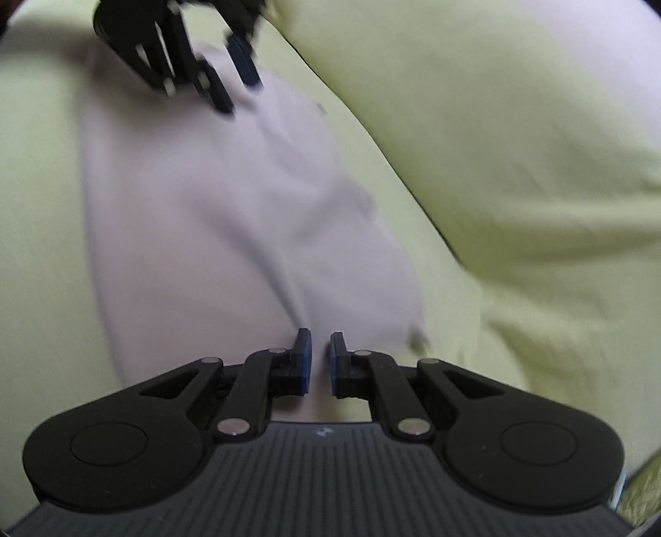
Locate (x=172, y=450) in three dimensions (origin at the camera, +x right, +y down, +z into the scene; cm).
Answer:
(-3.1, 3.5, 4.8)

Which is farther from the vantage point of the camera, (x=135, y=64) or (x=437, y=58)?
(x=437, y=58)

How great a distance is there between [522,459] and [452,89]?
569 millimetres

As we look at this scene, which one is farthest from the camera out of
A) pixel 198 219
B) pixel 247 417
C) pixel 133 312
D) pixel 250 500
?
pixel 198 219

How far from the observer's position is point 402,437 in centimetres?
5.6

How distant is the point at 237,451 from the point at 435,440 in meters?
0.041

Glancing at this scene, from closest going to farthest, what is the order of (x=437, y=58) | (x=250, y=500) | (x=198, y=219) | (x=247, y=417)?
1. (x=250, y=500)
2. (x=247, y=417)
3. (x=198, y=219)
4. (x=437, y=58)

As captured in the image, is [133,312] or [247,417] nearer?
[247,417]

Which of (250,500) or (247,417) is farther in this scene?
(247,417)

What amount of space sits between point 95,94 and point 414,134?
504 mm

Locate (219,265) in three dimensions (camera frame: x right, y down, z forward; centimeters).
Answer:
(-6.3, -0.4, 17.3)

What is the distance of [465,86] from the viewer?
42.9cm

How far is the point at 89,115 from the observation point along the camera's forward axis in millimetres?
156

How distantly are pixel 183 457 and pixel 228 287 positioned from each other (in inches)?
5.12

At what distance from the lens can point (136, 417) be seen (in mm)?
55

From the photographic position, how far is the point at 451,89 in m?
0.445

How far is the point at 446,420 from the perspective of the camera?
0.216ft

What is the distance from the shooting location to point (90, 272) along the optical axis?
0.402 feet

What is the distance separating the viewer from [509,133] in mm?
409

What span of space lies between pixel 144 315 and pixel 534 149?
0.542m

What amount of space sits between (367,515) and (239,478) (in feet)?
0.075

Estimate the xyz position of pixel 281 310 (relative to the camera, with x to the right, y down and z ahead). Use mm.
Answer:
(-28, 23, 187)

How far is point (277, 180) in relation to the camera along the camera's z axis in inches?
9.44
